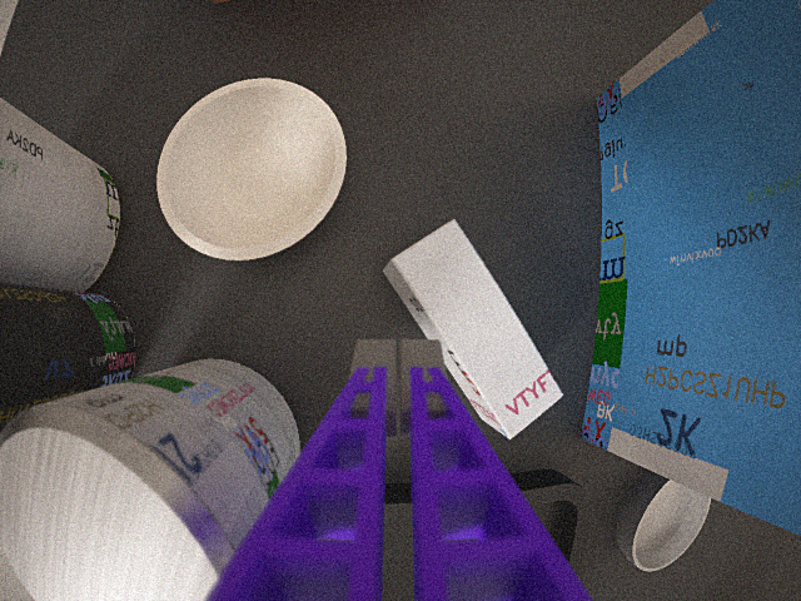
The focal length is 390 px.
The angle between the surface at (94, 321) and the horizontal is 90 deg.
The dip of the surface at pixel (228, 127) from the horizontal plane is 54 deg.
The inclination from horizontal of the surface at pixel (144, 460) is 45 deg.
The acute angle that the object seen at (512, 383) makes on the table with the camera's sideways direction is 56 deg.
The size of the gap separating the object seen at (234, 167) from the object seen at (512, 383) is 3.0 cm.
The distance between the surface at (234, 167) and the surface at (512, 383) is 15.3 cm.
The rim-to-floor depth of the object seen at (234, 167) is 2.5 cm.
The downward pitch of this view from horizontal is 82 deg.
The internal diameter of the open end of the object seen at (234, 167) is 7.2 cm.
